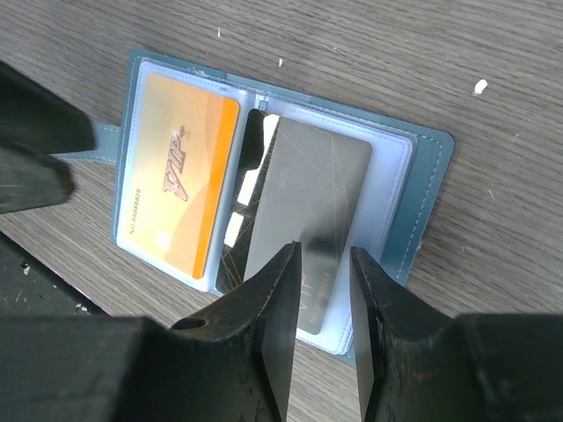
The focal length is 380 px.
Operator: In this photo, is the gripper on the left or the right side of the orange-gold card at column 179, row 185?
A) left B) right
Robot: B) right
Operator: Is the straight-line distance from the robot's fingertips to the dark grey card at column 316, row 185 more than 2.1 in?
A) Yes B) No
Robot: B) No
